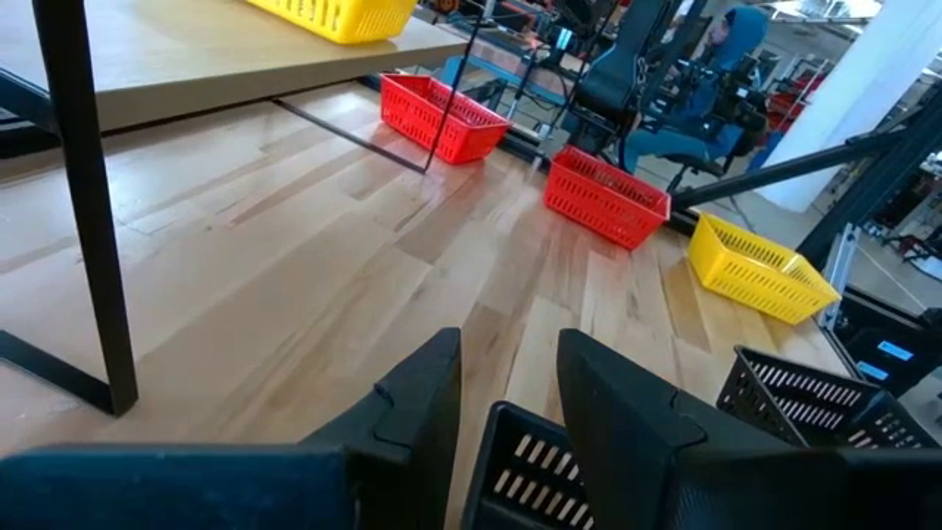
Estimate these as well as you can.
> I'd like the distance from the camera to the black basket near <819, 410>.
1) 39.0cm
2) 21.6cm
1) 39.0cm
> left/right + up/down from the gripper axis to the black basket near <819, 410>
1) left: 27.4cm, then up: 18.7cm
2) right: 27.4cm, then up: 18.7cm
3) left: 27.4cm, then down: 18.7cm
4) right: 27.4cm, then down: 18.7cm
4) right: 27.4cm, then down: 18.7cm
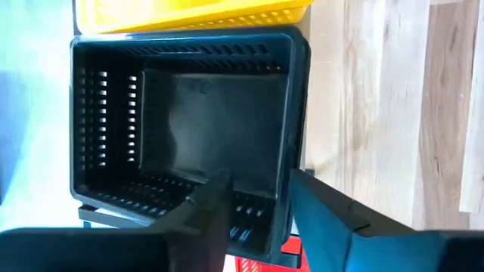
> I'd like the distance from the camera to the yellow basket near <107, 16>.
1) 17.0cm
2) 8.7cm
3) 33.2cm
1) 17.0cm
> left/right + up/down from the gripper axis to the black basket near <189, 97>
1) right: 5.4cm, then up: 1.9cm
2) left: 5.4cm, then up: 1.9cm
2) left: 5.4cm, then up: 1.9cm
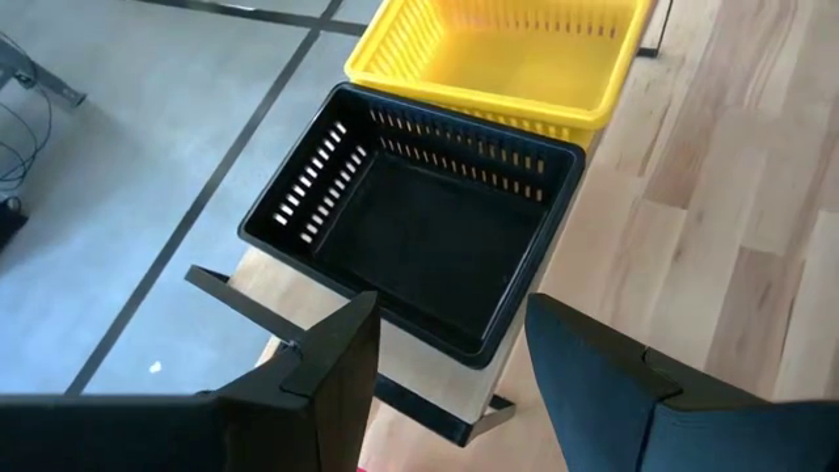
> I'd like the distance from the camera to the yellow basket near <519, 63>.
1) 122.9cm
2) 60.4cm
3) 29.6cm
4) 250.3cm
3) 29.6cm
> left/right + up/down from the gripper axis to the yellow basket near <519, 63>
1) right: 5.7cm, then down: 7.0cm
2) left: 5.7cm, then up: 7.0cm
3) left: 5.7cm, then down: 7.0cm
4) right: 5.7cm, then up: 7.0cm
4) right: 5.7cm, then up: 7.0cm
